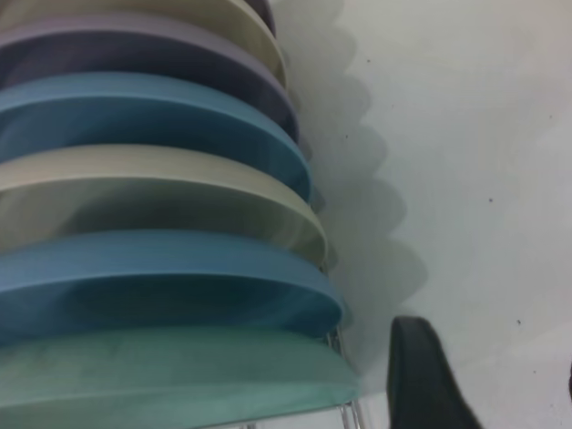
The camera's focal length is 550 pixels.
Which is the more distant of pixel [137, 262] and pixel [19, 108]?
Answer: Pixel [19, 108]
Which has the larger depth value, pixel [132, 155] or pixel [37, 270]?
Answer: Pixel [132, 155]
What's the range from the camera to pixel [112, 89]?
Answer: Around 8.8 in
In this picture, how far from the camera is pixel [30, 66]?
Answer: Around 9.7 in
